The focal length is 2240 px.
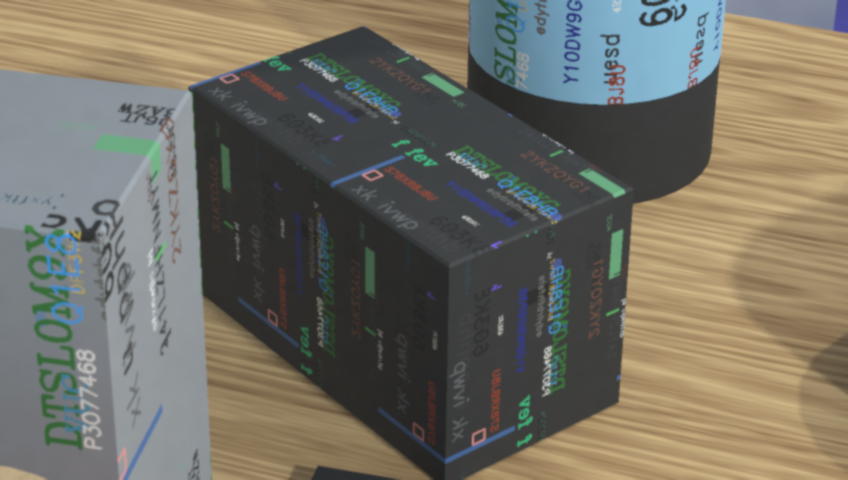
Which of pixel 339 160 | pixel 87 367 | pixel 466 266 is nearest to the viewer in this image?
pixel 87 367

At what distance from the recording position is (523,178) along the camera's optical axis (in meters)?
0.634

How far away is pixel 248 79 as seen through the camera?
2.236 ft

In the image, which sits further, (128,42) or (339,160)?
(128,42)

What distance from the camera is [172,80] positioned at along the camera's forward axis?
84.0 cm

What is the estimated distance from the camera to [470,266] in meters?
0.601

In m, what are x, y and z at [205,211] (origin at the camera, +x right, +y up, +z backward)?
(-0.068, 0.009, -0.697)

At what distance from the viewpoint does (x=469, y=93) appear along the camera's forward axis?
676 mm

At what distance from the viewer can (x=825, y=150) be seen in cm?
80.1

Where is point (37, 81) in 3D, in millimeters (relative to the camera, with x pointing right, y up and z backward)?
(-85, 35, -492)

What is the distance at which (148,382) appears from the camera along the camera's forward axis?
48.4 cm

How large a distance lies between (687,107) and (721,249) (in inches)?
2.02

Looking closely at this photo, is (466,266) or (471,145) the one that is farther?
(471,145)

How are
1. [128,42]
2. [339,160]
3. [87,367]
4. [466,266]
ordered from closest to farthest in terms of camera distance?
[87,367] < [466,266] < [339,160] < [128,42]

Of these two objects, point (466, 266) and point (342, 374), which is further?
point (342, 374)

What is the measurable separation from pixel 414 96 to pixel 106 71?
209 millimetres

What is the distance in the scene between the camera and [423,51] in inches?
33.93

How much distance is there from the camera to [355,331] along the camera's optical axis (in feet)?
2.122

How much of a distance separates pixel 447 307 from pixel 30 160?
0.553ft

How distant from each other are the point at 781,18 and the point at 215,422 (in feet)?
6.137

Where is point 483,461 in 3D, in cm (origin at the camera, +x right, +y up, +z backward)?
(1.7, -6.3, -64.2)

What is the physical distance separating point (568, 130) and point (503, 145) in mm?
107

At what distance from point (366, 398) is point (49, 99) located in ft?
0.646
